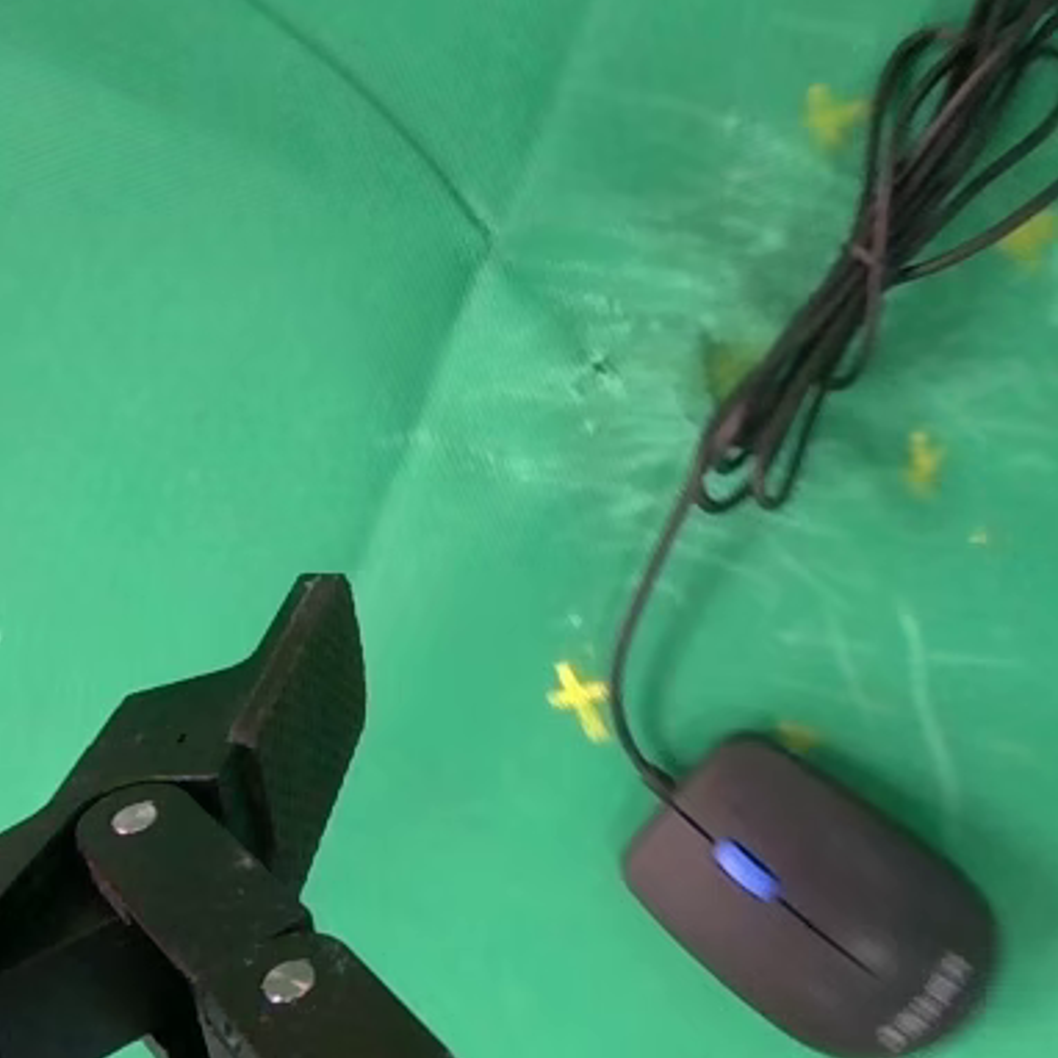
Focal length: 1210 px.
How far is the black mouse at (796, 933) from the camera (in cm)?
31.8
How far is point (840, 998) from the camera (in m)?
0.315
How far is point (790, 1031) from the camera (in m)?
0.319
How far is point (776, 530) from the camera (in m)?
0.288
